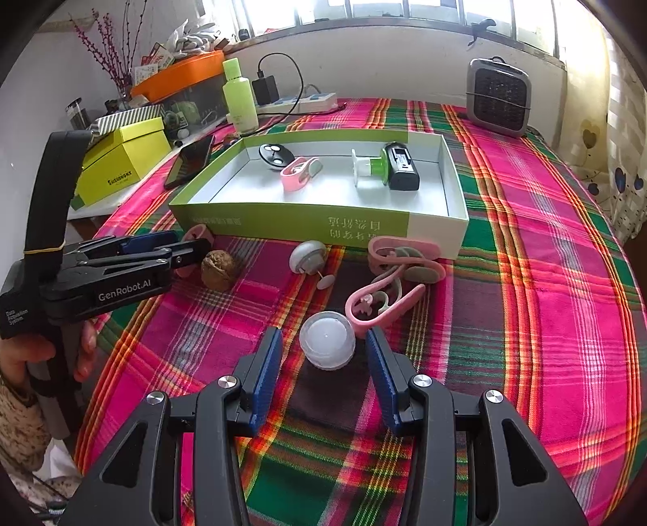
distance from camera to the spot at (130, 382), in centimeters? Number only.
12.8
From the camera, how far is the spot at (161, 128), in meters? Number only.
0.423
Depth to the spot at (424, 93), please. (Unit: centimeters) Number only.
46.5
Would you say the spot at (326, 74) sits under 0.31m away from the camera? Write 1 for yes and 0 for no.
0
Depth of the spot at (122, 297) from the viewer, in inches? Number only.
4.0
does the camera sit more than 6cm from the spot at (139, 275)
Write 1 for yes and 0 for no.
1
